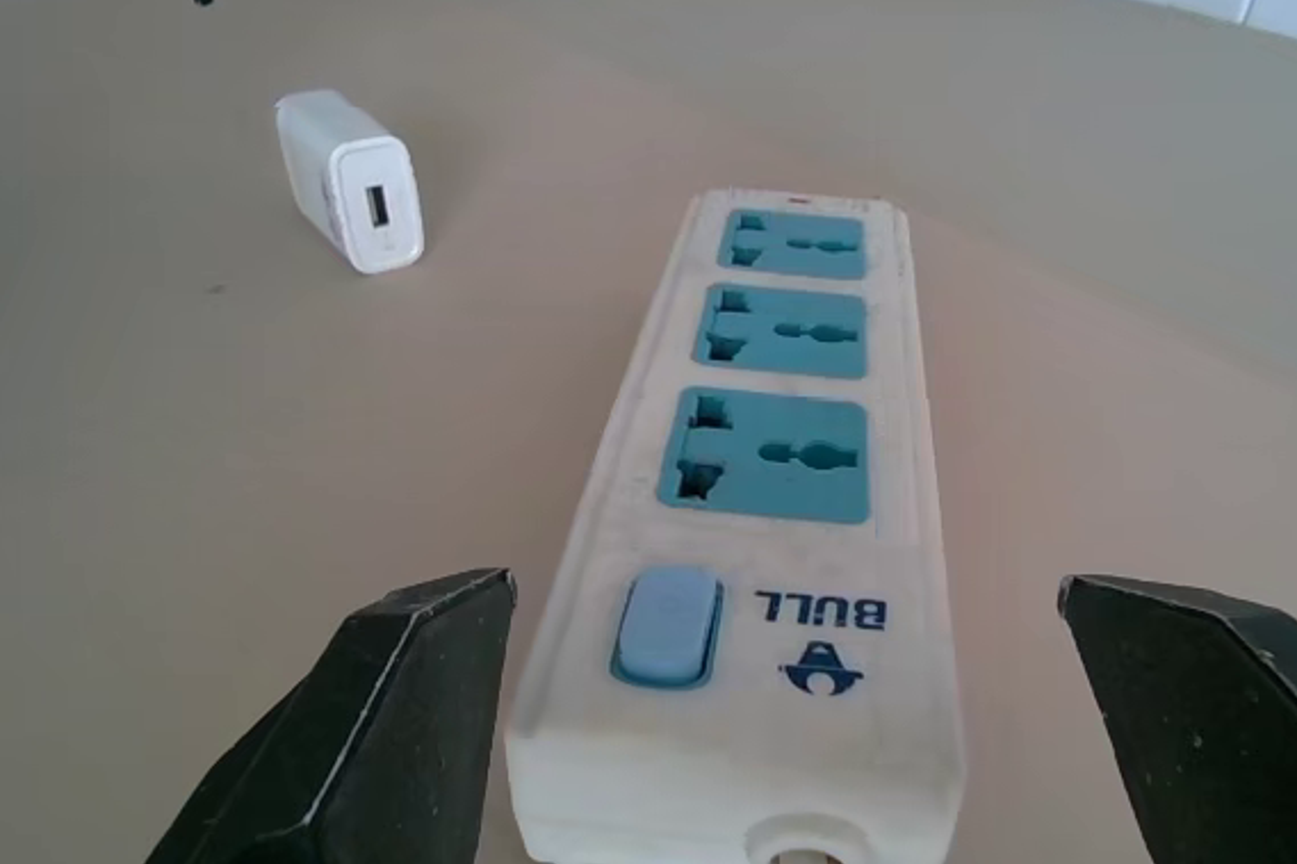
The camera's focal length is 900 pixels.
**Question:** In the real world, how wide is the blue switch in cm?
**Answer:** 1.2 cm

**Question:** Need the farther of the white charger at (352, 176) and the blue switch from the camera.
**Answer:** the white charger

**Question:** From the camera, how far is the power strip in cm?
**Answer:** 11.0 cm

